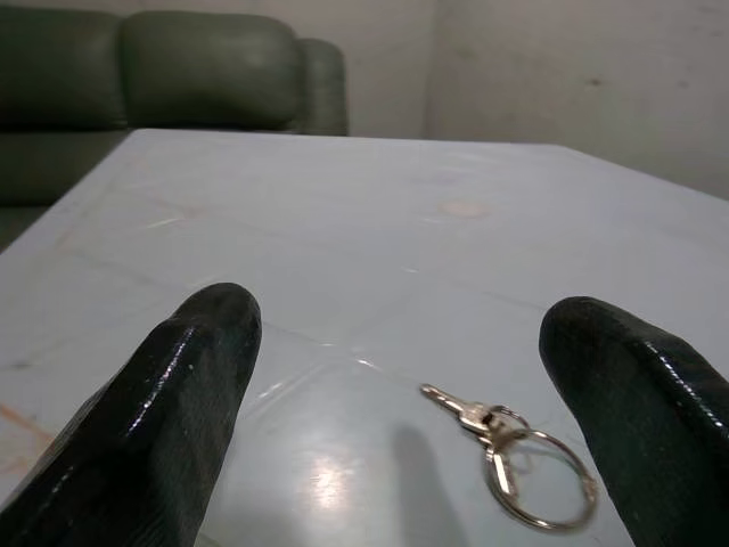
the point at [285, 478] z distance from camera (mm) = 173
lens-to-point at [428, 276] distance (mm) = 341
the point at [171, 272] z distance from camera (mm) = 313
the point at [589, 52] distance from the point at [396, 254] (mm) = 869
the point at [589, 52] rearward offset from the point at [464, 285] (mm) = 643
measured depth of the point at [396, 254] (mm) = 371
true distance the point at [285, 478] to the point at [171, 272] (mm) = 190
